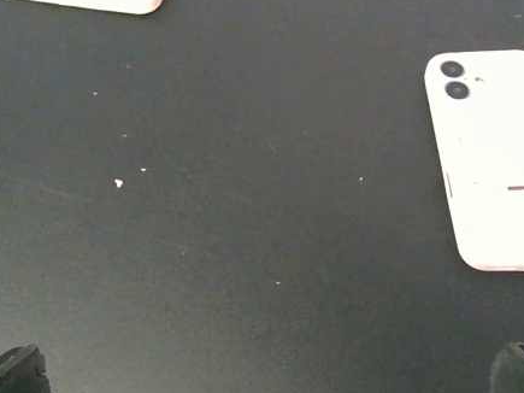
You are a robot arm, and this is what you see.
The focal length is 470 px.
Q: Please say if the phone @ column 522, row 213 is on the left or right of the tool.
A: Right
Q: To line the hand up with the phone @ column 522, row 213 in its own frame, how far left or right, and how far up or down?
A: Right 14.3 cm / down 4.7 cm
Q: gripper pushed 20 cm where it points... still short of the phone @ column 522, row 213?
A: Nope
